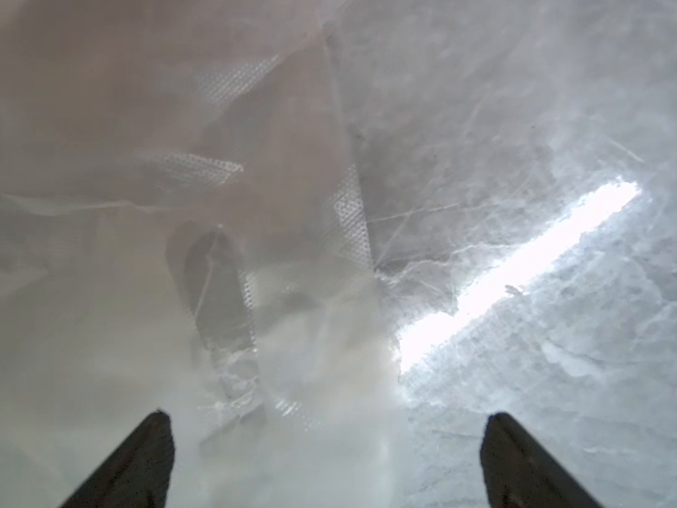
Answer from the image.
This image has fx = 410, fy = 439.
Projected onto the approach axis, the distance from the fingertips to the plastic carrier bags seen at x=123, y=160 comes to 90mm.
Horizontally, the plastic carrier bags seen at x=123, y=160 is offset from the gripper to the left.
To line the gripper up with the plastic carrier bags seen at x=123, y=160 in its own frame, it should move 80mm left and 30mm up.
